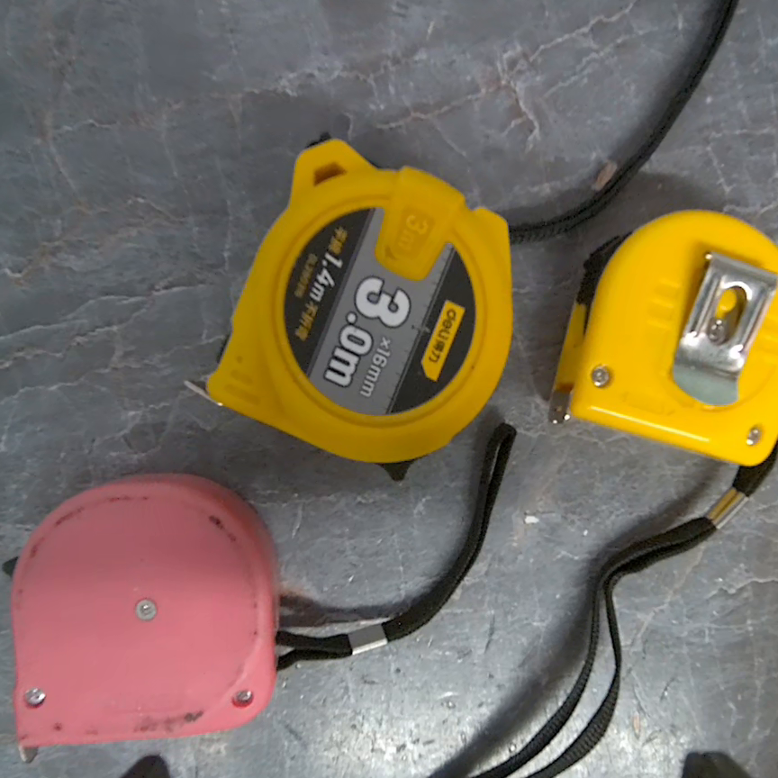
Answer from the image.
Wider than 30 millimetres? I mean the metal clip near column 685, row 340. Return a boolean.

False

